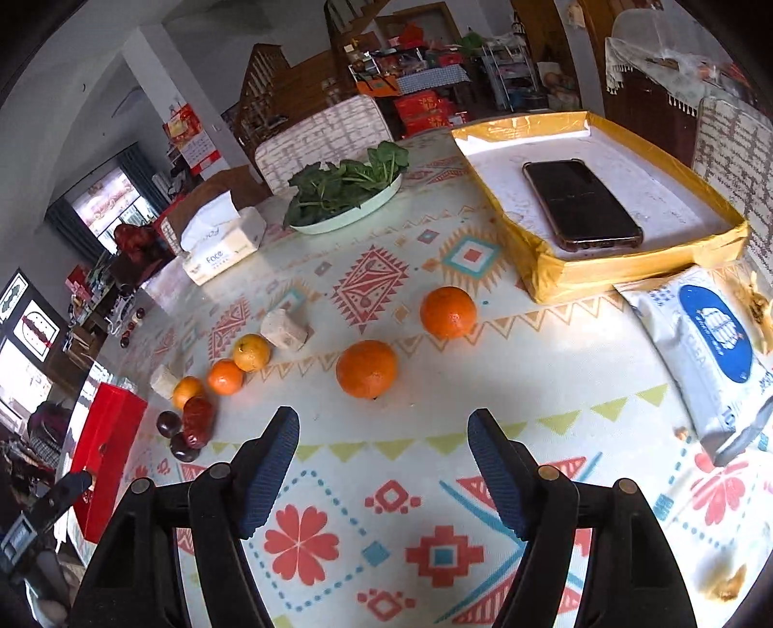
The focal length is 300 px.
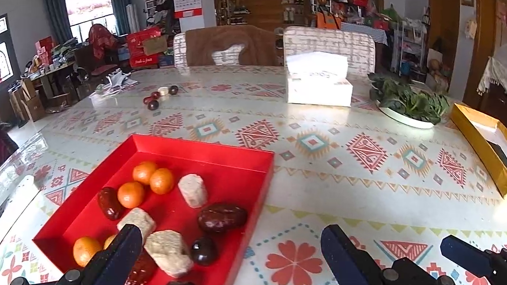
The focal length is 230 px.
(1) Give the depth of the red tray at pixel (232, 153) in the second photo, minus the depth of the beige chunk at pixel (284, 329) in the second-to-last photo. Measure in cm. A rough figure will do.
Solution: 7
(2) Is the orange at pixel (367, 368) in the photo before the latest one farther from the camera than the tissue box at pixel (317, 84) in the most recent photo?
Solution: No.
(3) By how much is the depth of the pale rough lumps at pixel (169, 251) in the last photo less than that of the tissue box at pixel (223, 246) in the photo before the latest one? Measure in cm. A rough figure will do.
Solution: 23
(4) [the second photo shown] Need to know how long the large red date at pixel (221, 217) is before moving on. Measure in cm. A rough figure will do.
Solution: 5
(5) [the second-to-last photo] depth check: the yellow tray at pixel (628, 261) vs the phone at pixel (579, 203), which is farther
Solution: phone
